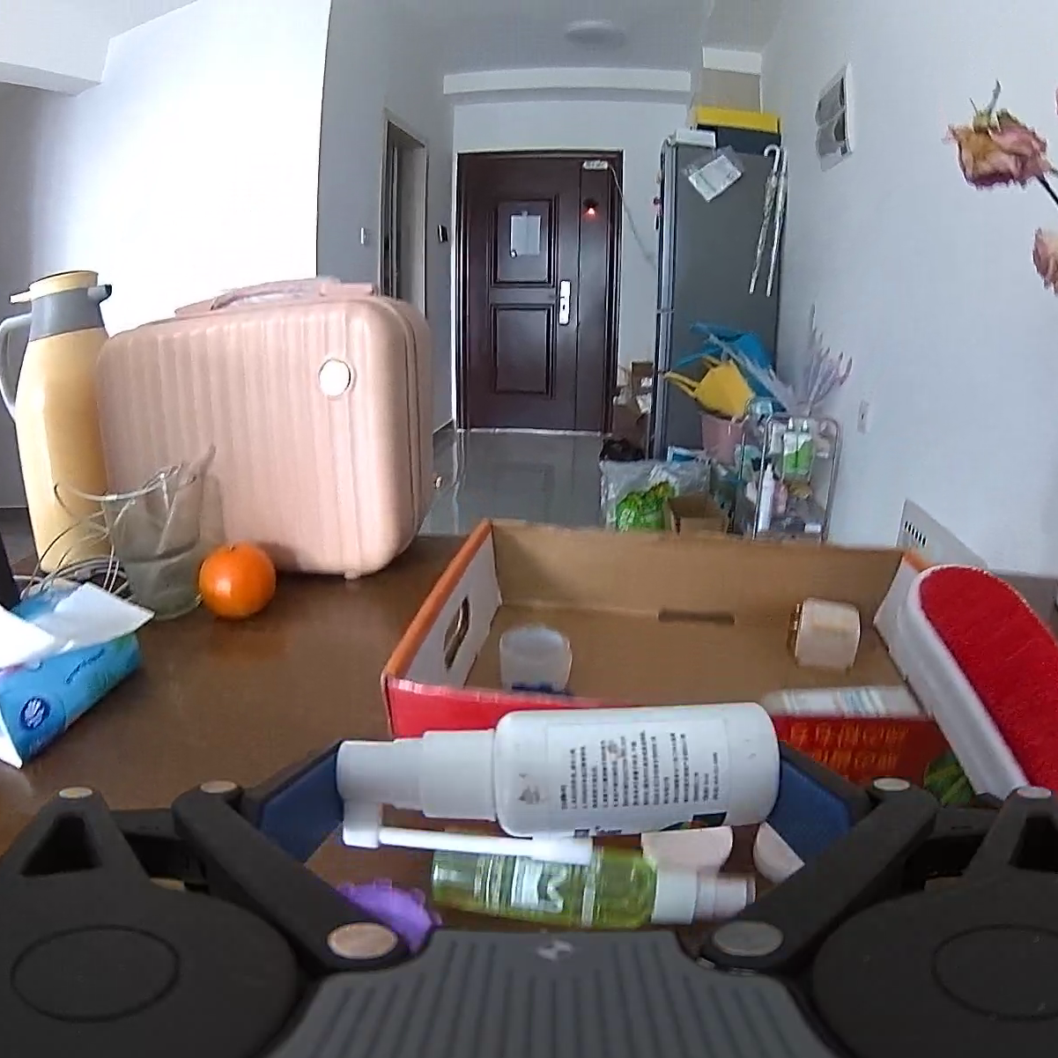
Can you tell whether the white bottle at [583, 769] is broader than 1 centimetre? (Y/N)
Y
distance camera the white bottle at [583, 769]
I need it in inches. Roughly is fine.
5 inches
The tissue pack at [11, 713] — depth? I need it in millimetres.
283 millimetres
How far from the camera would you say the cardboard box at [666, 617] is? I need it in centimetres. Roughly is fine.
50 centimetres
